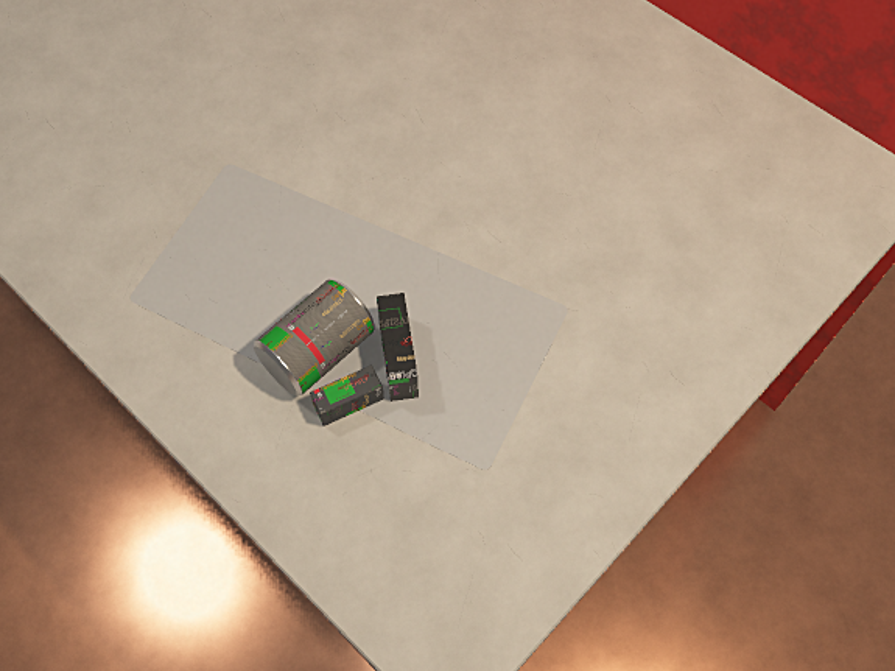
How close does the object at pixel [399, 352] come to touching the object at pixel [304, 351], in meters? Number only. 0.006
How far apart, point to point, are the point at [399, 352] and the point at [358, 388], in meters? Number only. 0.056
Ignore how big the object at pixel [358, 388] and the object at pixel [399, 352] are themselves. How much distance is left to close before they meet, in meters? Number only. 0.006
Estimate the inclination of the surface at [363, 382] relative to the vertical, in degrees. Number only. 90
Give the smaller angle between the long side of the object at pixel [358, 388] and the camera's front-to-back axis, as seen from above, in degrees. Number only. 61
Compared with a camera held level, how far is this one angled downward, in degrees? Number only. 63
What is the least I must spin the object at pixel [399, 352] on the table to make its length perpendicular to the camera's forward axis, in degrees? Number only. 81
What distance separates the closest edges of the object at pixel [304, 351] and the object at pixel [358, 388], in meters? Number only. 0.005
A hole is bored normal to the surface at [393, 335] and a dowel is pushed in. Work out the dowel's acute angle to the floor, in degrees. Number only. 90
